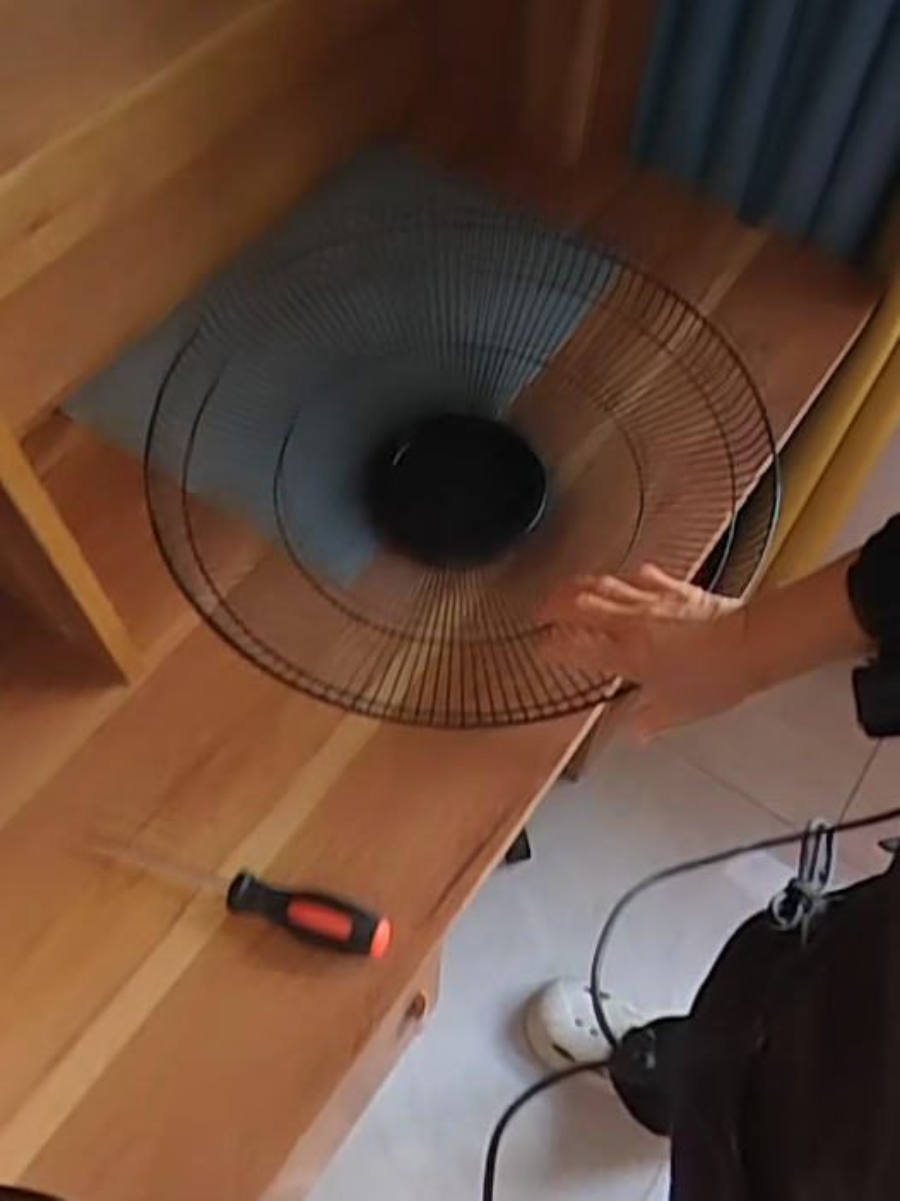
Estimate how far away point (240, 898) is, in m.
0.563
